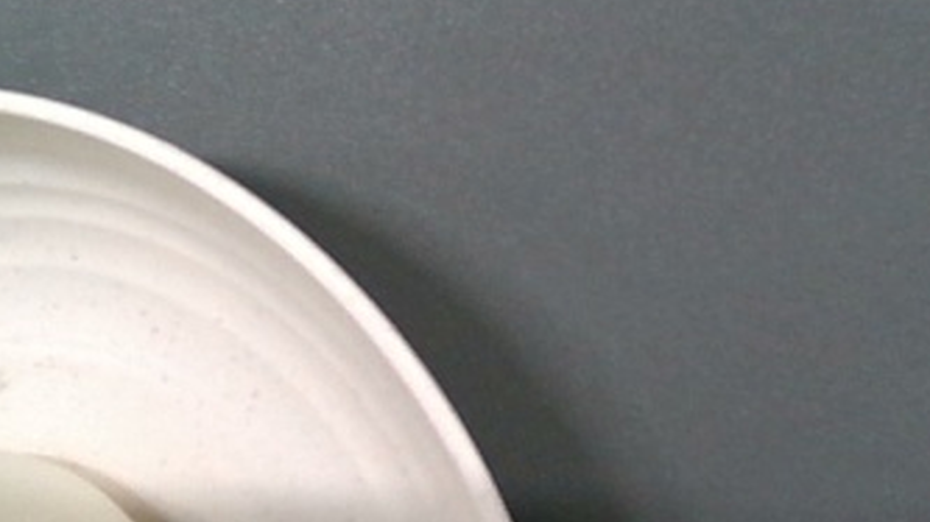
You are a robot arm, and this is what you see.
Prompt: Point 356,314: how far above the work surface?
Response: It's 2.1 centimetres up.

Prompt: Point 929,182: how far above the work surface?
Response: It's 0.0 centimetres up.

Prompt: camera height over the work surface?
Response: The camera is at 16.2 centimetres.

